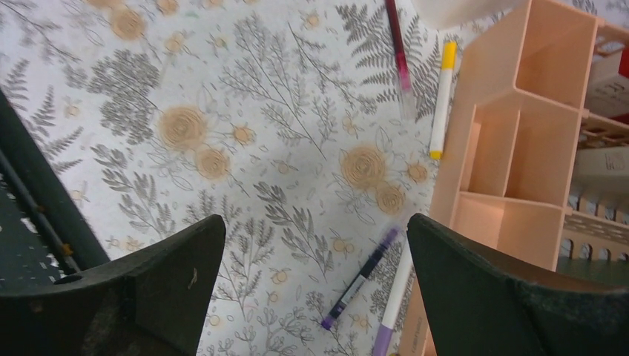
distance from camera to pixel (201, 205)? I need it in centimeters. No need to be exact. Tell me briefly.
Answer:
Looking through the camera, pixel (201, 205) is about 29 cm away.
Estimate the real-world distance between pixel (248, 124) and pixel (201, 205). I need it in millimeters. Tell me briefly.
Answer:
In the real scene, pixel (248, 124) and pixel (201, 205) are separated by 85 mm, point to point.
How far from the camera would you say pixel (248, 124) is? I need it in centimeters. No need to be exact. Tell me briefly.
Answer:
From the lens, pixel (248, 124) is about 30 cm away.
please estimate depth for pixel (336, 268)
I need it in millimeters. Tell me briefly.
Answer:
From where the picture was taken, pixel (336, 268) is about 301 mm away.
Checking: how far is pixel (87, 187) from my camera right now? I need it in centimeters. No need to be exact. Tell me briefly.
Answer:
Pixel (87, 187) sits 27 cm from the camera.
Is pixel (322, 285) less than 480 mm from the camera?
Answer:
yes
